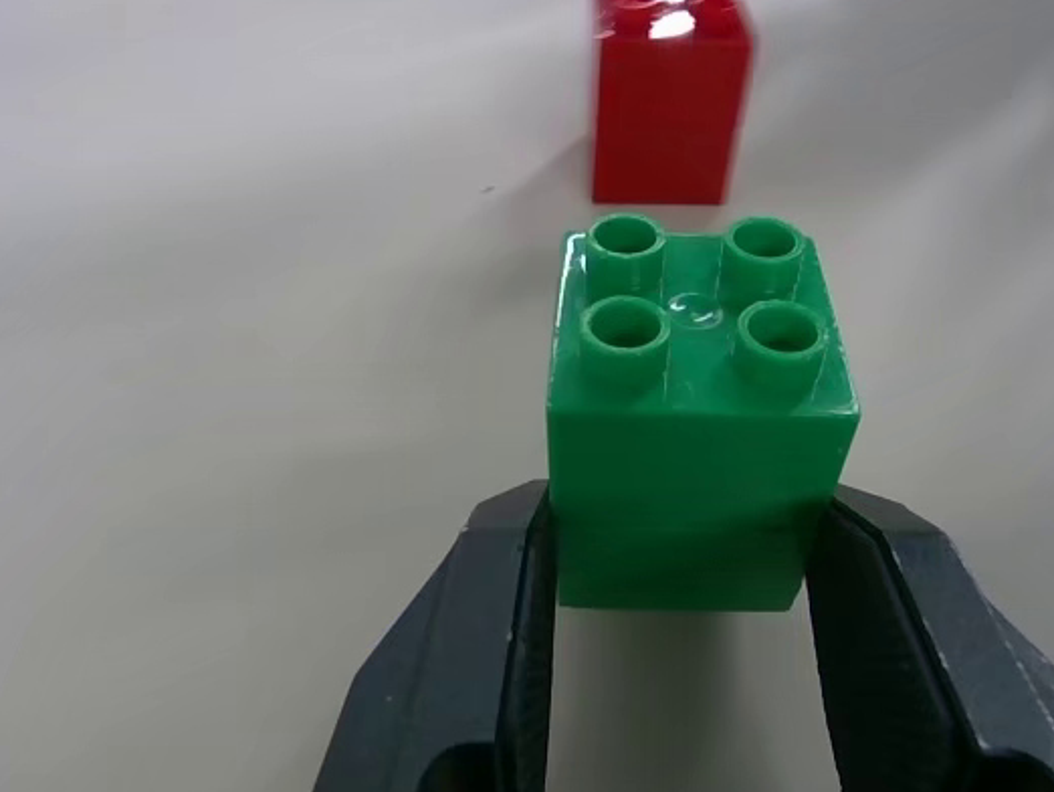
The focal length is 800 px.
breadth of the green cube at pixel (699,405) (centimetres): 3.2
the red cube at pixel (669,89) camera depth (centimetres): 16.1
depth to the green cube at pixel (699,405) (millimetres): 83
